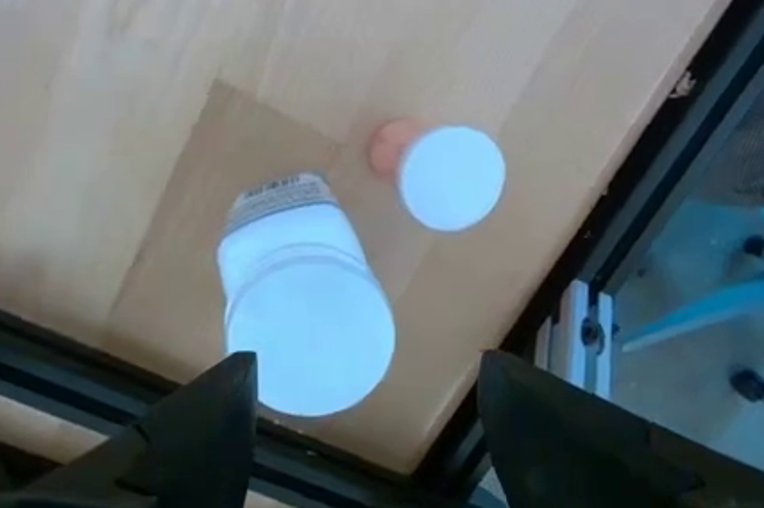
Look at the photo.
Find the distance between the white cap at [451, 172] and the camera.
About 5.6 inches.
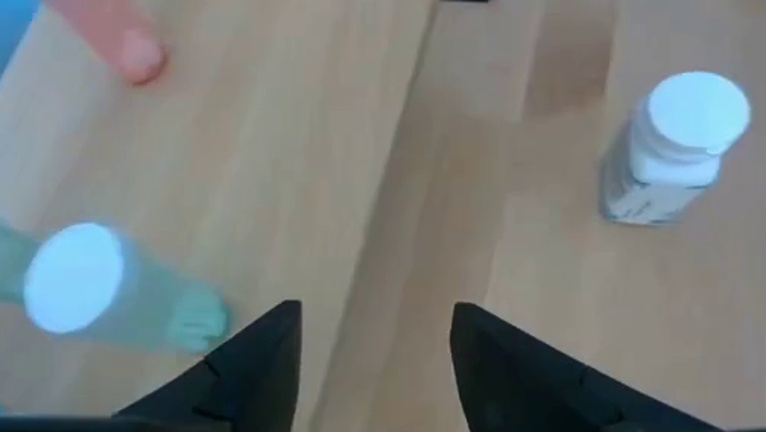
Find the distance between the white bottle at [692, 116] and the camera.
About 8.4 inches.
